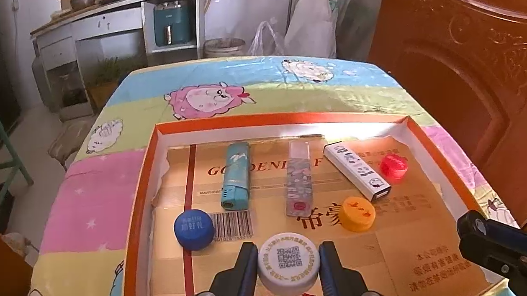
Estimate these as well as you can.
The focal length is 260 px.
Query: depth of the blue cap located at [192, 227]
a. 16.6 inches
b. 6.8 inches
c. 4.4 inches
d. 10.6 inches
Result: b
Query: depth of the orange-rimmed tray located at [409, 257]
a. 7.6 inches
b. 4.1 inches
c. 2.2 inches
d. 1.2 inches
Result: a
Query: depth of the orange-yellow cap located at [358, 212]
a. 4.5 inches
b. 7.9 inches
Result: b
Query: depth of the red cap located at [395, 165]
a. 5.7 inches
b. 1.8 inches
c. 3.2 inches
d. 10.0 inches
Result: d
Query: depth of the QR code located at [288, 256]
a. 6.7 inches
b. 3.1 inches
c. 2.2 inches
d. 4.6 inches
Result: d
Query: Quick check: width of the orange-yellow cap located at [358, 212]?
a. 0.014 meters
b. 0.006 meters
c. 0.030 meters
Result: c
